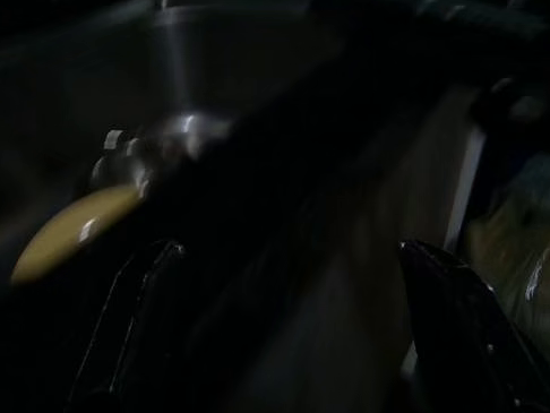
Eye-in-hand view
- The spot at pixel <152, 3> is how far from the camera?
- 607 mm
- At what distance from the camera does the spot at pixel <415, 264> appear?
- 104 mm
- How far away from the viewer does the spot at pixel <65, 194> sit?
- 543 mm
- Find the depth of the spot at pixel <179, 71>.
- 630 mm
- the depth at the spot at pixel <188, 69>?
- 634 mm
